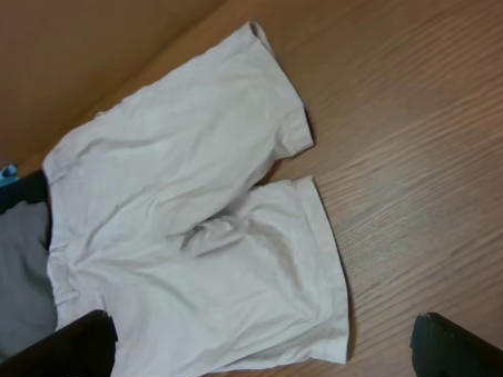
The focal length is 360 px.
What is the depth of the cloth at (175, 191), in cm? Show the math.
Actual span ≈ 50.9 cm
Opposite edges: (151, 85), (217, 370)
Span in pixels = √((217 - 151)² + (370 - 85)²) = 293 px
Distance from the camera = focal length · actual span / span in pixels = 360 · 50.9 / 293 = 62.5 cm
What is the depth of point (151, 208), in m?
0.621
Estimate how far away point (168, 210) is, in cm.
61.0
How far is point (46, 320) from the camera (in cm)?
65.1
